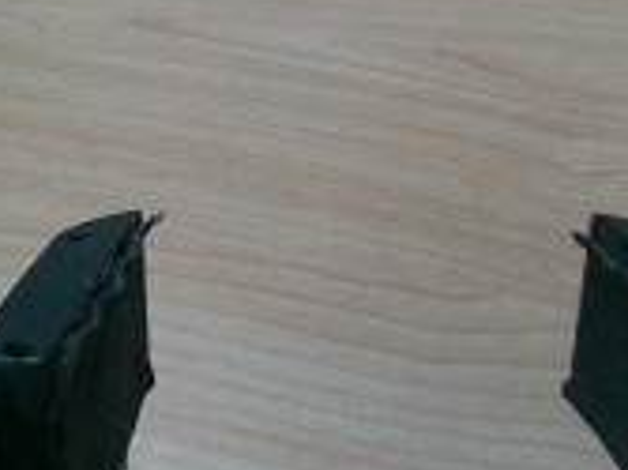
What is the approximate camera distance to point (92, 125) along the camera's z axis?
0.269m

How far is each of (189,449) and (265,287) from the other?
0.048 metres

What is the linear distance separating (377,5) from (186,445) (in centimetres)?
17.5

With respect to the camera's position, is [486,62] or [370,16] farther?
[370,16]

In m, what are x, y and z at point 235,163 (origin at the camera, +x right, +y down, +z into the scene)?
(-0.024, -0.022, 0.250)

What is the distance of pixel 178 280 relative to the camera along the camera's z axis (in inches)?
8.84

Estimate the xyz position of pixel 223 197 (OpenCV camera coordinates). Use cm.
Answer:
(-2.7, -1.1, 24.2)

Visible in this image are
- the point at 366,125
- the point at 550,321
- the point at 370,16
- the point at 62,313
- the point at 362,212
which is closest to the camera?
the point at 62,313

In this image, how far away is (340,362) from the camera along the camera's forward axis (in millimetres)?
203

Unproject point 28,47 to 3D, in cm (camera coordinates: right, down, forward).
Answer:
(-10.7, -7.1, 30.2)

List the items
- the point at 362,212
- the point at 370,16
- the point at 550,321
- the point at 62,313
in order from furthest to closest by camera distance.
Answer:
the point at 370,16 → the point at 362,212 → the point at 550,321 → the point at 62,313

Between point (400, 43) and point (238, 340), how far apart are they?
125mm

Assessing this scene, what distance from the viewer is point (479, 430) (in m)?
0.188

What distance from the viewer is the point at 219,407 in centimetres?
19.8

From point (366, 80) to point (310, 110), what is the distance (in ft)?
0.073

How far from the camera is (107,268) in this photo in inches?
3.42

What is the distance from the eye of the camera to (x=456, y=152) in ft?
0.799

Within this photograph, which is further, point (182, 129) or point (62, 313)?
point (182, 129)

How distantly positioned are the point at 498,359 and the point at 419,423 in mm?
25

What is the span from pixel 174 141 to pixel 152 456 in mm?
107

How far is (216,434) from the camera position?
0.194 meters

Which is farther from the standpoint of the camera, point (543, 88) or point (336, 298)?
point (543, 88)

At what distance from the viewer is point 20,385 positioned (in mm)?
68
